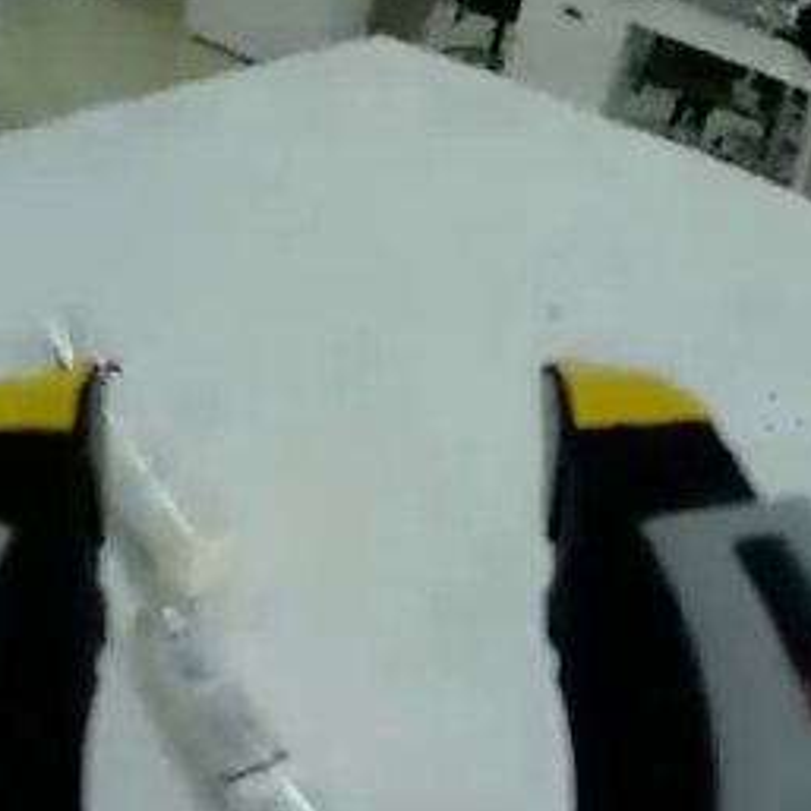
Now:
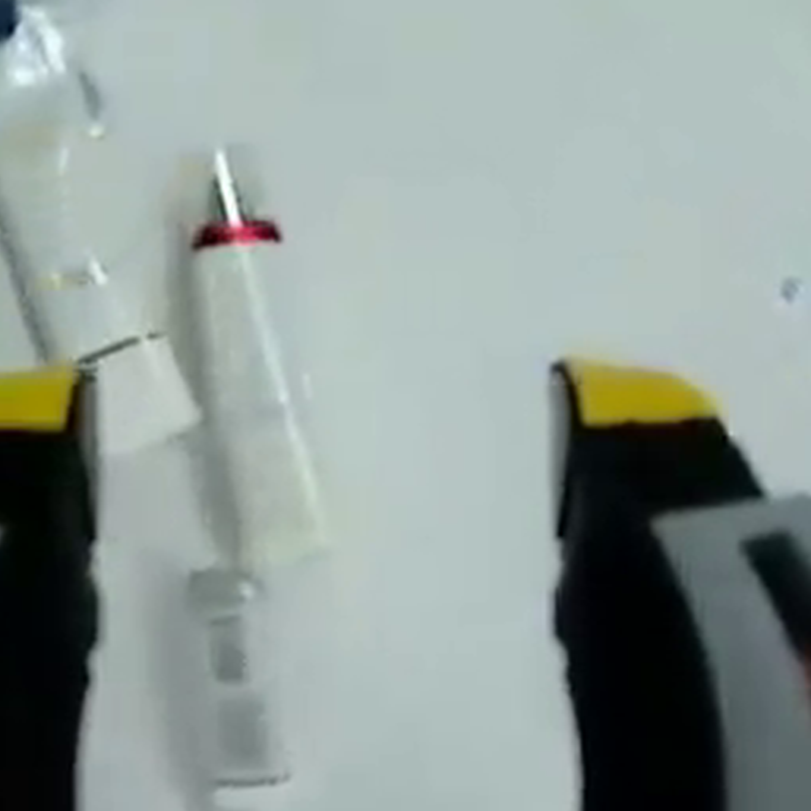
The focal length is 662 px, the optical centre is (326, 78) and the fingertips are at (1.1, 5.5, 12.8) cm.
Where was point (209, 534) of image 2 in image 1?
[139, 593]
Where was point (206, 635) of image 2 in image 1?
[168, 647]
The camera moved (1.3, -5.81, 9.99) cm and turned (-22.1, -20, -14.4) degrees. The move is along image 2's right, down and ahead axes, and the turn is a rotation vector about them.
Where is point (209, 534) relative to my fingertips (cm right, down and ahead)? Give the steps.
Same point in image 1: (139, 593)
Lens distortion: too large to triangulate
Estimated depth ~ 19.8 cm
Right of the camera ~ -4.3 cm
Down from the camera ~ 16.8 cm
From the fingertips = (right, down, depth) - fingertips = (-4.3, 16.8, 19.8) - (1.1, 5.5, 12.8) = (-5.4, 11.3, 7.0) cm
Between the fingers? no
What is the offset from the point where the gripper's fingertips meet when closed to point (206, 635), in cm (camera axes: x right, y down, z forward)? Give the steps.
Same point in image 1: (168, 647)
Lens distortion: large, but it mostly cancels out here
Without the rotation = (168, 647) rotated by (22.1, 20, 14.4) degrees = (332, 272)
Shift in y = 272 - 635 = -363 px
Pixels from centre = 272 - 78 = 194 px
Depth = (focal length * move down - pixels from centre * move ahead) / shift = (662 * (-5.81) - 194 * 9.99) / (-363) = (-3846.22 - 1938.06) / (-363) = -5784.28 / (-363) = 15.9 cm
Right of the camera ~ -4.0 cm
Down from the camera ~ 18.6 cm
From the fingertips = (right, down, depth) - fingertips = (-4.0, 18.6, 15.9) - (1.1, 5.5, 12.8) = (-5.1, 13.1, 3.1) cm
Between the fingers? no
